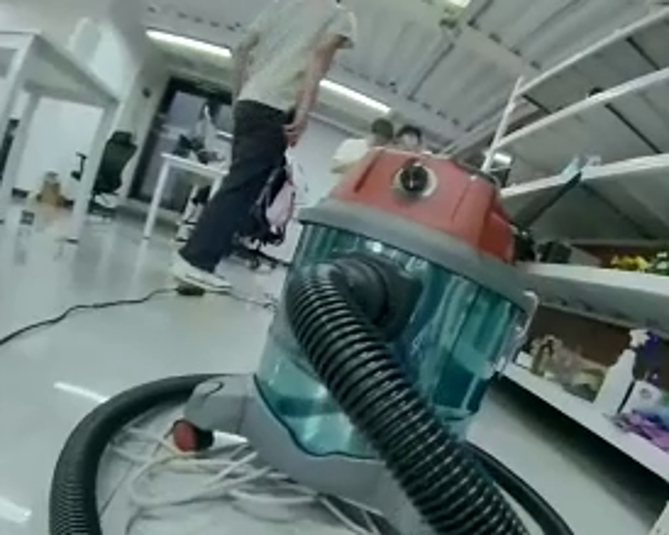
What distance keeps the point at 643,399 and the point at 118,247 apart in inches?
107.06

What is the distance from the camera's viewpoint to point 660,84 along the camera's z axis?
1.106m

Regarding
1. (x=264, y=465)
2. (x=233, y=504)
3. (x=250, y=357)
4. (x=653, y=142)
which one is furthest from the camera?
(x=653, y=142)

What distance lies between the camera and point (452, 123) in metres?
5.586

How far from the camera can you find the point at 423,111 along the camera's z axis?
5.519 meters

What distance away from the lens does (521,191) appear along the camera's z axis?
5.925ft

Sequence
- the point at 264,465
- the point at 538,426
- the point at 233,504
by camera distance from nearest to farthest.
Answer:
the point at 233,504 → the point at 264,465 → the point at 538,426

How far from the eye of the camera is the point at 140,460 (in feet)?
1.240

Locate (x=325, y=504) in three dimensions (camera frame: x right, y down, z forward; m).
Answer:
(-0.020, 0.279, 0.382)

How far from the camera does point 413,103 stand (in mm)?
5486

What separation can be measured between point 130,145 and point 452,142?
4588mm

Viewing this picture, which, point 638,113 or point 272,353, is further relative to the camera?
point 638,113

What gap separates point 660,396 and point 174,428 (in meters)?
1.341

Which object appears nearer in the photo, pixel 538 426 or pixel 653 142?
pixel 538 426

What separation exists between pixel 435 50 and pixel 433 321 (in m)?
4.620

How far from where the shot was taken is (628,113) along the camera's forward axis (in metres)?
1.401

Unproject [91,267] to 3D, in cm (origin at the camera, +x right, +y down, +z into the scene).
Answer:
(-97.7, -4.8, 144.9)

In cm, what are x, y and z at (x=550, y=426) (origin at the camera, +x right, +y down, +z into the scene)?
(90.1, 62.8, 126.3)

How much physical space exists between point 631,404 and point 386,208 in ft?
3.734

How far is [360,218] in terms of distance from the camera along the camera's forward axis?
0.369 meters

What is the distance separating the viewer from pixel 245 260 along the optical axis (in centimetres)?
424.4

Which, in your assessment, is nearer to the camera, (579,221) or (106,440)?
(106,440)

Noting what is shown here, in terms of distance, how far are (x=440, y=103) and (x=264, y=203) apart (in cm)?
299.8
